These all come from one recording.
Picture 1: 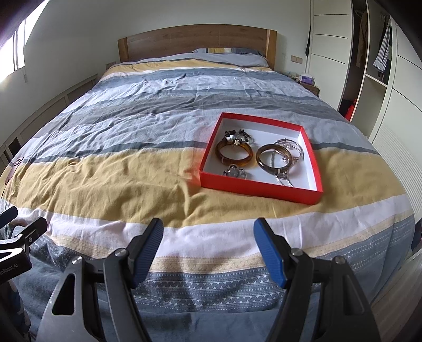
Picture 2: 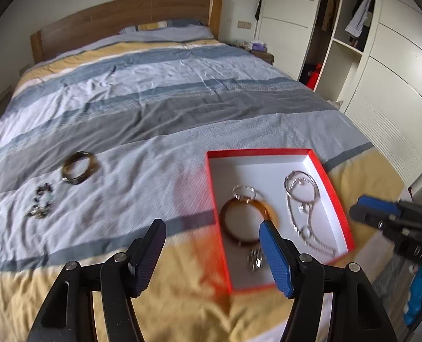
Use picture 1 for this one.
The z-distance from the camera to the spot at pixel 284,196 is 233 millimeters.
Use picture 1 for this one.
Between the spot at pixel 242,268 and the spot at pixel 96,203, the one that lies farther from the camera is the spot at pixel 96,203.
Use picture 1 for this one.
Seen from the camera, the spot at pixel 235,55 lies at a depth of 1268 millimeters.
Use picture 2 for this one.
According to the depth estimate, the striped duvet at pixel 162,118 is 389 millimeters from the camera.
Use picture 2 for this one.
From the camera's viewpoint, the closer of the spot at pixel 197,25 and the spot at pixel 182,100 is the spot at pixel 182,100.
